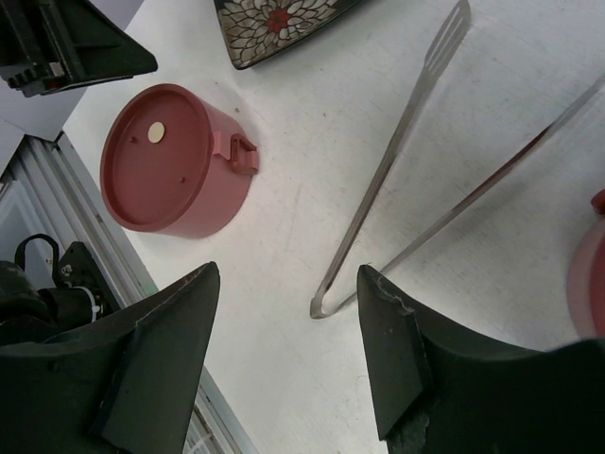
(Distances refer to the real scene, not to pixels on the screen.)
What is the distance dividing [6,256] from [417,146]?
638mm

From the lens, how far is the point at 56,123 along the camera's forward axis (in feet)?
1.927

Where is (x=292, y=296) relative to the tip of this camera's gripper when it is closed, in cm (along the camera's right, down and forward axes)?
(-0.3, 4.3, 19.5)

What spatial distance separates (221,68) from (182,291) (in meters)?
0.374

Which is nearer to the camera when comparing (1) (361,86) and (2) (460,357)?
(2) (460,357)

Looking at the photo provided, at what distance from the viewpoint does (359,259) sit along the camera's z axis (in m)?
0.320

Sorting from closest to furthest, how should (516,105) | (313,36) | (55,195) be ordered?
(516,105)
(313,36)
(55,195)

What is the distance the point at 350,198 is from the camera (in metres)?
0.330

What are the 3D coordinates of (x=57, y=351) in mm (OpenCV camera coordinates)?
(-41, 20, 61)

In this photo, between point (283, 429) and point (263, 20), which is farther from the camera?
point (263, 20)

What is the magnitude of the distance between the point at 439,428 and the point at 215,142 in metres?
0.299

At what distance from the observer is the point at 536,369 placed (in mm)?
44

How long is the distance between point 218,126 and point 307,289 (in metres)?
0.170

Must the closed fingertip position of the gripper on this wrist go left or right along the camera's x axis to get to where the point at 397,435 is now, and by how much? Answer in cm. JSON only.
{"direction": "right", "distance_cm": 3.0}

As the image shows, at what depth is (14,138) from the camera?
57.0 centimetres

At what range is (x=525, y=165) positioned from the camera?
0.271 m

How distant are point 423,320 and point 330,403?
257 millimetres

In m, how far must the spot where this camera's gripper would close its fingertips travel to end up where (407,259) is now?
0.178

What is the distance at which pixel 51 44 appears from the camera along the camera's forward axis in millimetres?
258

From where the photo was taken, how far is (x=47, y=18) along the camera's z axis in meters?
0.251

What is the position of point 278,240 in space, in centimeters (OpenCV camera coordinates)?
(-2.4, 0.8, 35.9)

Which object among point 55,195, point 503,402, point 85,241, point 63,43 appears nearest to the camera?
point 503,402

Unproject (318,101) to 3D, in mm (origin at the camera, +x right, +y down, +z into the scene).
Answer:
(15, -126, 357)

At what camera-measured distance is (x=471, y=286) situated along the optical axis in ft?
0.911

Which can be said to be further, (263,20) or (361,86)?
(263,20)

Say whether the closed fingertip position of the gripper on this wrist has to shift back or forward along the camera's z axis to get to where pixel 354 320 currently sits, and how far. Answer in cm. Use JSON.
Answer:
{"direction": "forward", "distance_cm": 16.6}

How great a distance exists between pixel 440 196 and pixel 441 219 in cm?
1.9
